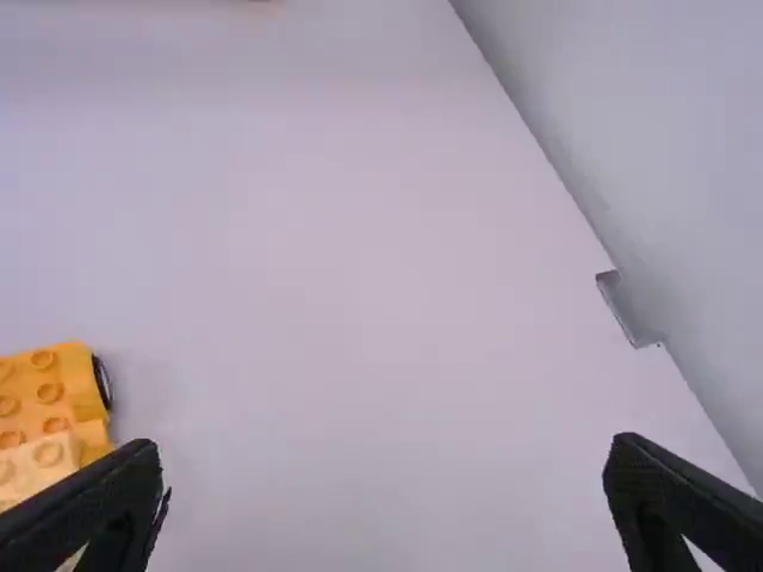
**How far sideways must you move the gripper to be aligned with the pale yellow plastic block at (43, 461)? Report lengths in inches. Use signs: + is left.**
5.2

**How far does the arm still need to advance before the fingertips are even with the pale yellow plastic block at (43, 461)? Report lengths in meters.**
0.062

